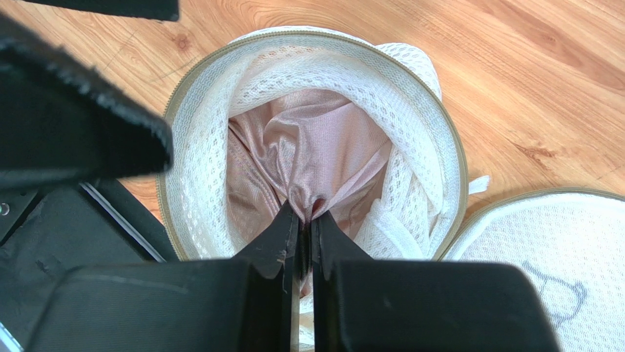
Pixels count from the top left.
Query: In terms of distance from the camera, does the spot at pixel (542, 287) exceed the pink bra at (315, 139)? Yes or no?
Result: yes
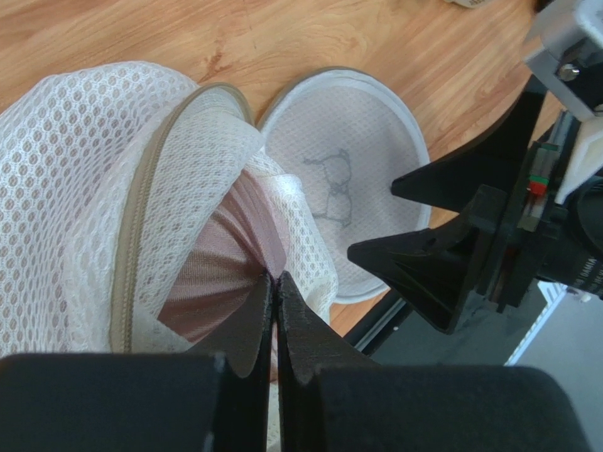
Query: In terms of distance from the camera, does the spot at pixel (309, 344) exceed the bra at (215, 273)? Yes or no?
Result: no
